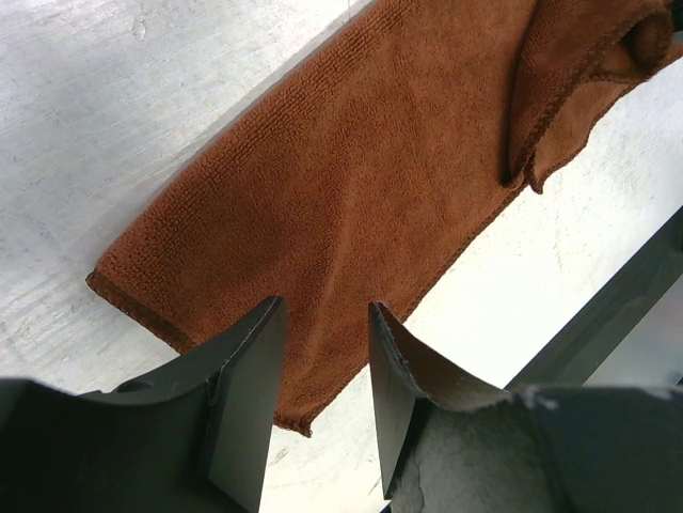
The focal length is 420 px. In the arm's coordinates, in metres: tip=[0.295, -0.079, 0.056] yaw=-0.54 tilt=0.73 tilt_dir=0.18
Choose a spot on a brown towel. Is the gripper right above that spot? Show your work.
Brown towel: at (347, 189)
Going straight down, the gripper lands at: (278, 269)
Error right in the picture: about 0.034 m
Error up in the picture: about 0.030 m
Picture right, in the arm's axes = (cos(yaw), sin(yaw)) = (cos(-0.54), sin(-0.54)) = (0.858, -0.514)
Picture up, in the arm's axes = (-sin(yaw), cos(yaw)) = (0.514, 0.858)
Move = error right * picture right + error up * picture up = 0.034 * (0.858, -0.514) + 0.030 * (0.514, 0.858) = (0.045, 0.008) m
New position = tip + move = (0.295, -0.079) + (0.045, 0.008) = (0.340, -0.071) m
Length of the move = sqrt(0.045^2 + 0.008^2) = 0.046 m
Lined up (within 0.02 m)? 0.046 >= 0.02, so no
